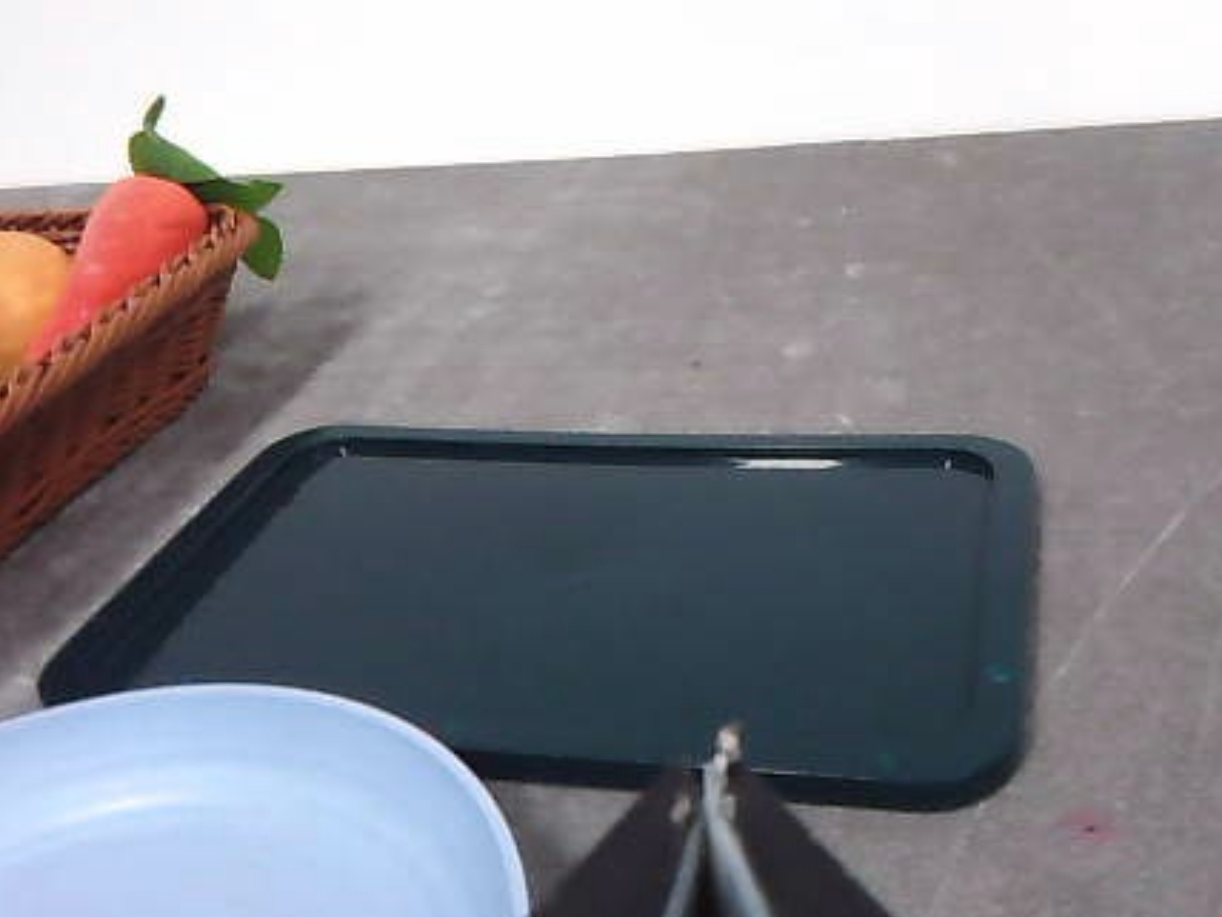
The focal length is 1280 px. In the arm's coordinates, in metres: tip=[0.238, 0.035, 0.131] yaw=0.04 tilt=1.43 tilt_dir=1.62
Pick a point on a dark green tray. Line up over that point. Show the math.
Dark green tray: at (601, 592)
Spot straight below the gripper: below the picture
Offset right in the picture ≈ -0.040 m
Offset up in the picture ≈ 0.231 m
Picture right, in the arm's axes = (cos(yaw), sin(yaw)) = (cos(0.04), sin(0.04)) = (0.999, 0.040)
Picture up, in the arm's axes = (-sin(yaw), cos(yaw)) = (-0.040, 0.999)
Move = offset right × picture right + offset up × picture up = -0.040 × (0.999, 0.040) + 0.231 × (-0.040, 0.999) = (-0.049, 0.229) m
Target = tip + move = (0.238, 0.035) + (-0.049, 0.229) = (0.189, 0.264) m
Distance to move = √((-0.049)² + 0.229²) = 0.234 m
Already lined up (within 0.02 m)? 0.234 ≥ 0.02, so no
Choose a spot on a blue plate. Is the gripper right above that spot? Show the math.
Blue plate: at (115, 895)
Spot straight below the gripper: below the picture
Offset right in the picture ≈ -0.148 m
Offset up in the picture ≈ 0.130 m
Picture right, in the arm's axes = (cos(yaw), sin(yaw)) = (cos(0.04), sin(0.04)) = (0.999, 0.040)
Picture up, in the arm's axes = (-sin(yaw), cos(yaw)) = (-0.040, 0.999)
Move = offset right × picture right + offset up × picture up = -0.148 × (0.999, 0.040) + 0.130 × (-0.040, 0.999) = (-0.153, 0.124) m
Target = tip + move = (0.238, 0.035) + (-0.153, 0.124) = (0.085, 0.159) m
Distance to move = √((-0.153)² + 0.124²) = 0.197 m
Lined up (within 0.02 m)? 0.197 ≥ 0.02, so no
